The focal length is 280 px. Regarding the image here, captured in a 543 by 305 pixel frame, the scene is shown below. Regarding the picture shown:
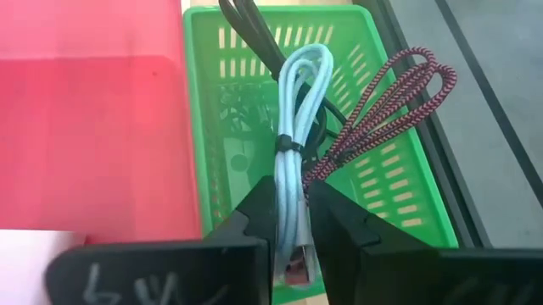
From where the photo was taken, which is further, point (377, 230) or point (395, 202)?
point (395, 202)

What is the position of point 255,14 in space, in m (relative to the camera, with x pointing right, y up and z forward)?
(-0.008, 0.066, 0.133)

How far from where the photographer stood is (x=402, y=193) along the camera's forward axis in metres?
0.152

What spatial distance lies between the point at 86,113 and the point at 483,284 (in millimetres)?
207

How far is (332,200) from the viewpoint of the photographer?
0.261 ft

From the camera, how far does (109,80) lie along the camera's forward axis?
18.7 centimetres

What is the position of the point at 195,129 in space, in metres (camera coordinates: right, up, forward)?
(-0.032, 0.009, 0.115)

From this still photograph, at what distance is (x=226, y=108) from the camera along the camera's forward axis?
7.57 inches

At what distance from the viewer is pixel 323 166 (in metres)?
0.148

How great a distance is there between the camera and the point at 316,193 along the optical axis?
0.086m

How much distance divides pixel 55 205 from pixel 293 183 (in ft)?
0.470

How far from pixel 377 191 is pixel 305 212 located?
89 mm

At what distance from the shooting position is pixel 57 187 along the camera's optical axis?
0.157 m

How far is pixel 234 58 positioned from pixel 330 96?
75 millimetres

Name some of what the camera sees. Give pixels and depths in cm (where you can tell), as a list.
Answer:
- pale blue cable [292, 152]
- green basket [407, 183]: 14.9 cm

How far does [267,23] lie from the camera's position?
0.542 ft

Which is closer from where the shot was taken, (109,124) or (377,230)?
(377,230)

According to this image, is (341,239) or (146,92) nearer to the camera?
(341,239)
